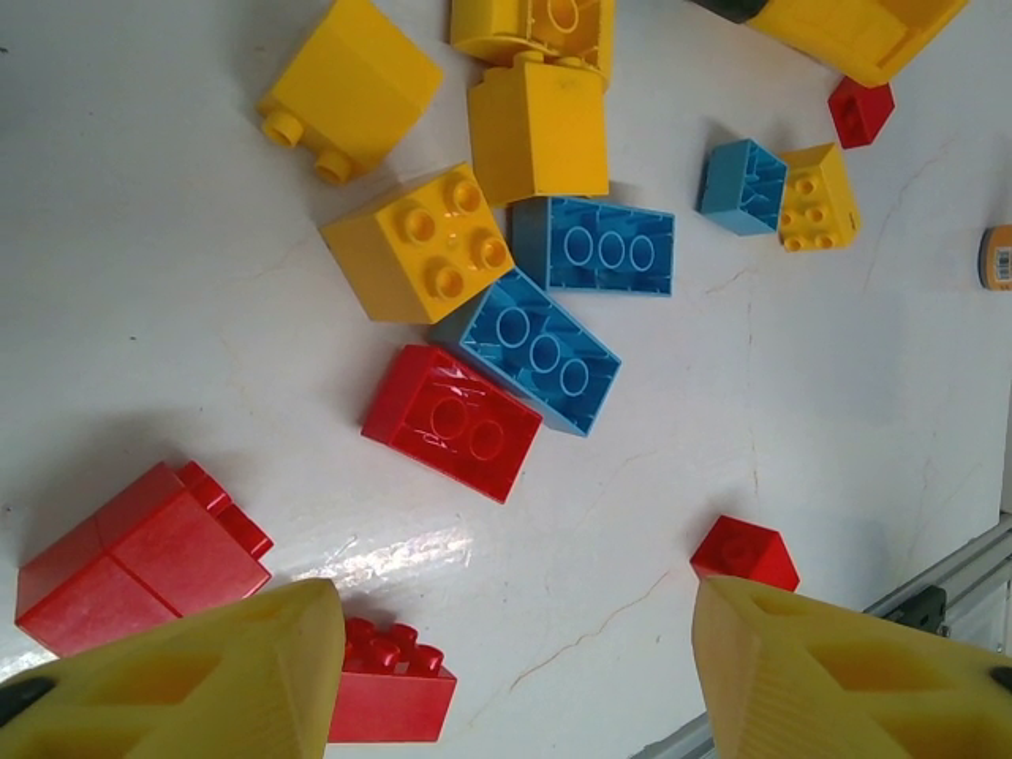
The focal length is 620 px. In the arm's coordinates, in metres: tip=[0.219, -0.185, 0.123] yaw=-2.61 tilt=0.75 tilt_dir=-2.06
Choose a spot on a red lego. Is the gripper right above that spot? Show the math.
Red lego: pixel (440, 415)
Going straight down, the gripper lands at: (280, 478)
Gap right in the picture ≈ 0.041 m
Gap up in the picture ≈ 0.016 m
Picture right, in the arm's axes = (cos(yaw), sin(yaw)) = (cos(-2.61), sin(-2.61)) = (-0.862, -0.507)
Picture up, in the arm's axes = (-sin(yaw), cos(yaw)) = (0.507, -0.862)
Move = gap right × picture right + gap up × picture up = 0.041 × (-0.862, -0.507) + 0.016 × (0.507, -0.862) = (-0.027, -0.035) m
Target = tip + move = (0.219, -0.185) + (-0.027, -0.035) = (0.192, -0.220) m
Length of the move = √((-0.027)² + (-0.035)²) = 0.044 m
Lined up (within 0.02 m)? 0.044 ≥ 0.02, so no
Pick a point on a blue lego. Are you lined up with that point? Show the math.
Blue lego: pixel (747, 177)
Going straight down, the gripper lands at: (280, 478)
Gap right in the picture ≈ 0.200 m
Gap up in the picture ≈ 0.106 m
Picture right, in the arm's axes = (cos(yaw), sin(yaw)) = (cos(-2.61), sin(-2.61)) = (-0.862, -0.507)
Picture up, in the arm's axes = (-sin(yaw), cos(yaw)) = (0.507, -0.862)
Move = gap right × picture right + gap up × picture up = 0.200 × (-0.862, -0.507) + 0.106 × (0.507, -0.862) = (-0.119, -0.193) m
Target = tip + move = (0.219, -0.185) + (-0.119, -0.193) = (0.100, -0.378) m
Length of the move = √((-0.119)² + (-0.193)²) = 0.227 m
Lined up (within 0.02 m)? 0.227 ≥ 0.02, so no
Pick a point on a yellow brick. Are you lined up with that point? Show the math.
Yellow brick: pixel (356, 87)
Going straight down, the gripper lands at: (280, 478)
Gap right in the picture ≈ 0.014 m
Gap up in the picture ≈ 0.103 m
Picture right, in the arm's axes = (cos(yaw), sin(yaw)) = (cos(-2.61), sin(-2.61)) = (-0.862, -0.507)
Picture up, in the arm's axes = (-sin(yaw), cos(yaw)) = (0.507, -0.862)
Move = gap right × picture right + gap up × picture up = 0.014 × (-0.862, -0.507) + 0.103 × (0.507, -0.862) = (0.040, -0.096) m
Target = tip + move = (0.219, -0.185) + (0.040, -0.096) = (0.259, -0.281) m
Length of the move = √(0.040² + (-0.096)²) = 0.104 m
Lined up (within 0.02 m)? 0.104 ≥ 0.02, so no
